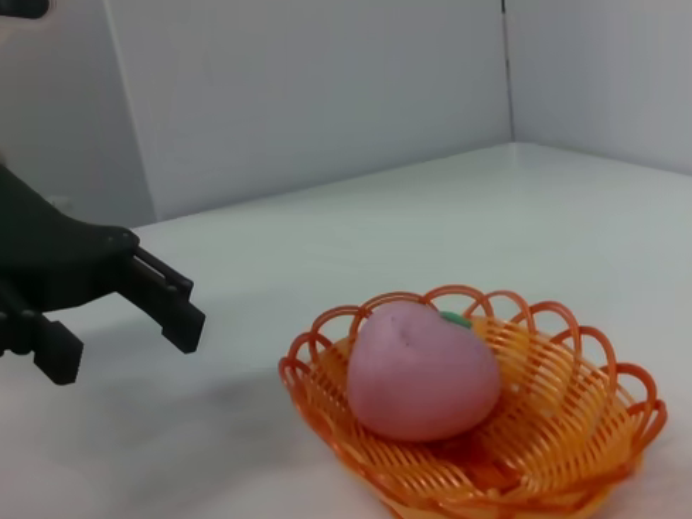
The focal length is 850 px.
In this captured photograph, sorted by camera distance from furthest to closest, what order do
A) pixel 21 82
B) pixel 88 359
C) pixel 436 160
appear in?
pixel 21 82, pixel 436 160, pixel 88 359

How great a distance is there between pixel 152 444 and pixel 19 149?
85.9 centimetres

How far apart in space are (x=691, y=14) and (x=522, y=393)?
0.444 m

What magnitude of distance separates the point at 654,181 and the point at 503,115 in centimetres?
26.8

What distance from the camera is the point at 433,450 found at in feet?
1.149

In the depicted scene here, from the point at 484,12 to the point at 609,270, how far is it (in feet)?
1.515

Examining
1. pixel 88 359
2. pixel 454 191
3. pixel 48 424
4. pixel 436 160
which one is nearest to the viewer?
pixel 48 424

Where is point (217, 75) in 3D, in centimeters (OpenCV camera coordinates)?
(-12.4, -17.7, 83.2)

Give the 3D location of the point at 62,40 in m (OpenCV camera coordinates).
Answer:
(-0.362, -0.281, 1.119)

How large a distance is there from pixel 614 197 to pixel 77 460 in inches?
18.19

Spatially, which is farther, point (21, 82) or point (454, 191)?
point (21, 82)

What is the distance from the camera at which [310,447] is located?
1.245 feet

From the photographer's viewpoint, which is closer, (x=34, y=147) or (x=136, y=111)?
(x=136, y=111)

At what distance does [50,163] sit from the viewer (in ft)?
3.842

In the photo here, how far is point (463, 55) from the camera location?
35.80 inches

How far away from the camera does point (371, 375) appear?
340 mm

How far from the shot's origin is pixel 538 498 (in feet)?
0.889

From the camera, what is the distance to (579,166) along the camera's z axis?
2.617 ft

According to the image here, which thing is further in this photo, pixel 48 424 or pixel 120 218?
pixel 120 218

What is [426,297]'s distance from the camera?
1.347 feet

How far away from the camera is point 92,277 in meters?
0.391

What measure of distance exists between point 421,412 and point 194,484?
10.4cm

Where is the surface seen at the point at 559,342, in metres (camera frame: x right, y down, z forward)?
(0.090, 0.035, 0.360)
